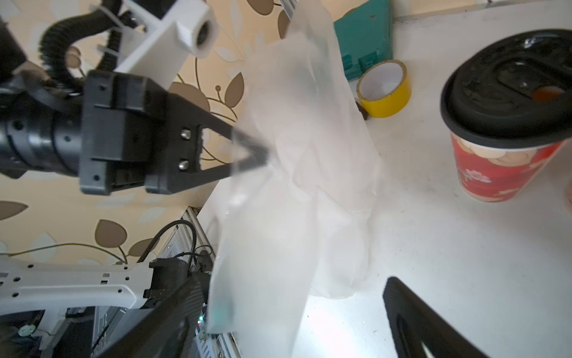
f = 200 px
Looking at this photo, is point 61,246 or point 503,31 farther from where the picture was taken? point 61,246
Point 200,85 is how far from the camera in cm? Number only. 61
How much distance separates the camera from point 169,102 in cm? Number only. 15
